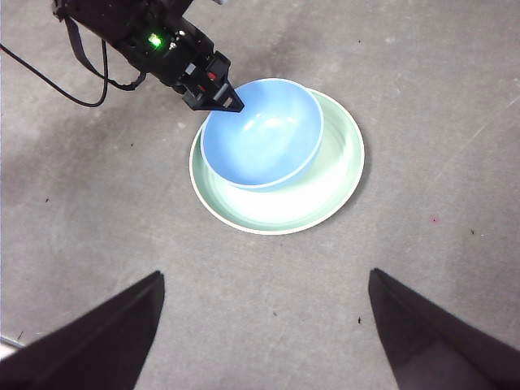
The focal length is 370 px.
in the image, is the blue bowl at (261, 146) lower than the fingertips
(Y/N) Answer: N
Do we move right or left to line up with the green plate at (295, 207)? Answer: right
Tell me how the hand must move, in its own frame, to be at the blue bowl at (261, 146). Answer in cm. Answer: left 0.7 centimeters / down 3.6 centimeters / forward 33.3 centimeters
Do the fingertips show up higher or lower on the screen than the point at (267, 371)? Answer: higher
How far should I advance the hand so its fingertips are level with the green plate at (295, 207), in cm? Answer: 27.1 centimeters
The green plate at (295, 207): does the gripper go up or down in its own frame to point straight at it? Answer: down
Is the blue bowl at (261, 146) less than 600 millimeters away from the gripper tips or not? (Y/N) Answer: Y
